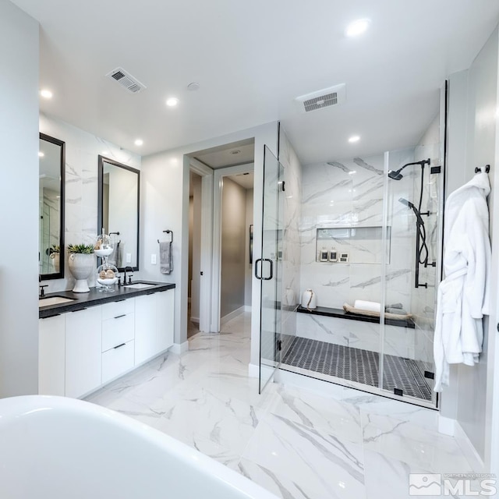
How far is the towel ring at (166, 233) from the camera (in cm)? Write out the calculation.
Edges: (157, 240), (173, 240)
Physical size ≈ 20.3 cm
Apparent size = 173 − 157 = 16 px
Focal length ≈ 230 px
Distance from the camera = focal length × physical size / apparent size = 230 × 20.3 / 16 = 291.8 cm
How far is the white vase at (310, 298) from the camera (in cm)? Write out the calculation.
Edges: (308, 289), (308, 310)
Physical size ≈ 30.9 cm
Apparent size = 310 − 289 = 21 px
Distance from the camera = focal length × physical size / apparent size = 230 × 30.9 / 21 = 338.4 cm
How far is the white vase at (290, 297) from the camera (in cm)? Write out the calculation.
Edges: (290, 288), (290, 306)
Physical size ≈ 24.4 cm
Apparent size = 306 − 288 = 18 px
Distance from the camera = focal length × physical size / apparent size = 230 × 24.4 / 18 = 311.8 cm
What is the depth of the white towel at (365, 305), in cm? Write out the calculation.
Edges: (354, 303), (380, 308)
Physical size ≈ 36.2 cm
Apparent size = √((380 − 354)² + (308 − 303)²) = 26 px
Distance from the camera = focal length × physical size / apparent size = 230 × 36.2 / 26 = 320.2 cm
